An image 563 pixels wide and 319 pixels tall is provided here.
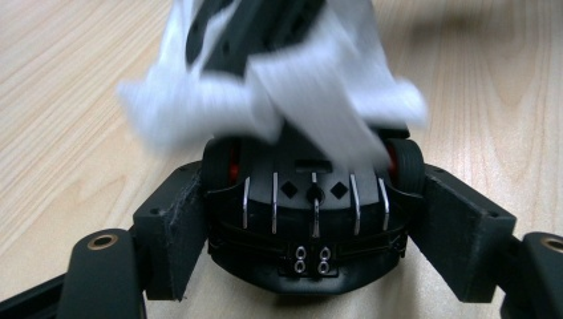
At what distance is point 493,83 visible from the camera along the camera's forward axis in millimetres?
149

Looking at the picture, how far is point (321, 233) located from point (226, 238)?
1.08 inches

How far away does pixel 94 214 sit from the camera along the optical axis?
0.434 ft

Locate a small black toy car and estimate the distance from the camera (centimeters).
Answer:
[306,219], 7.4 centimeters

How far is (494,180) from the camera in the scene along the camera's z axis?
120 millimetres

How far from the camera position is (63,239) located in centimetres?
12.7

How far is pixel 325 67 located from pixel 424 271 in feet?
0.281

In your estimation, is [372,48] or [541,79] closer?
[372,48]

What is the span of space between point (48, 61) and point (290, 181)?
22.4cm

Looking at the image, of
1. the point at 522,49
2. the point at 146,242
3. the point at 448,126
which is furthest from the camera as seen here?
the point at 522,49

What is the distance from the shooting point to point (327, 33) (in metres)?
0.072

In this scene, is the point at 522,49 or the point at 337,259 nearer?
the point at 337,259

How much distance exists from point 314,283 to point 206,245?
44 millimetres

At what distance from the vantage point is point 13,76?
0.198m

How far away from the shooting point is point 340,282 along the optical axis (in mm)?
78

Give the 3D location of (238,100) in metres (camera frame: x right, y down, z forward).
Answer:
(-0.010, -0.014, 0.068)

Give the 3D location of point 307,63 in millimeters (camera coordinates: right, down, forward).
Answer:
(6, -21, 62)

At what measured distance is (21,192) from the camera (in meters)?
0.143
